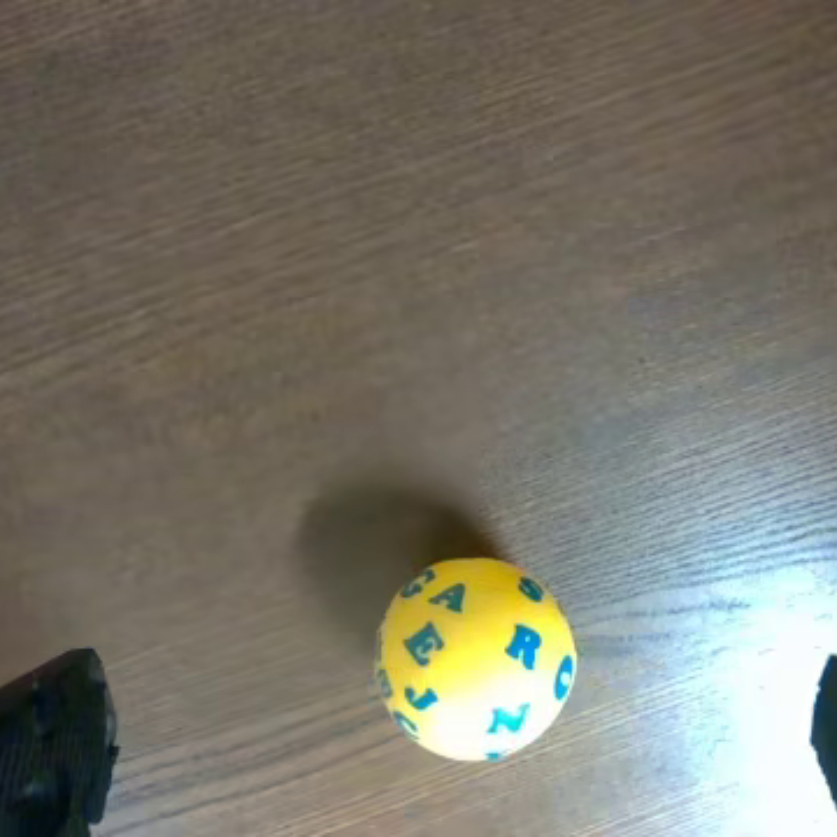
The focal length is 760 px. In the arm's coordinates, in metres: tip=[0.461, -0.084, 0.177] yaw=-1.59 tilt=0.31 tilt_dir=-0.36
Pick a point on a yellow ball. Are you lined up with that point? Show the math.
Yellow ball: pixel (475, 652)
Spot straight below the gripper: (419, 444)
Error right in the picture: about 0.014 m
Error up in the picture: about -0.054 m
Picture right, in the arm's axes = (cos(yaw), sin(yaw)) = (cos(-1.59), sin(-1.59)) = (-0.019, -1.000)
Picture up, in the arm's axes = (-sin(yaw), cos(yaw)) = (1.000, -0.019)
Move = error right * picture right + error up * picture up = 0.014 * (-0.019, -1.000) + (-0.054) * (1.000, -0.019) = (-0.054, -0.013) m
New position = tip + move = (0.461, -0.084) + (-0.054, -0.013) = (0.407, -0.097) m
Distance to move = sqrt((-0.054)^2 + (-0.013)^2) = 0.056 m
Lined up (within 0.02 m)? 0.056 >= 0.02, so no
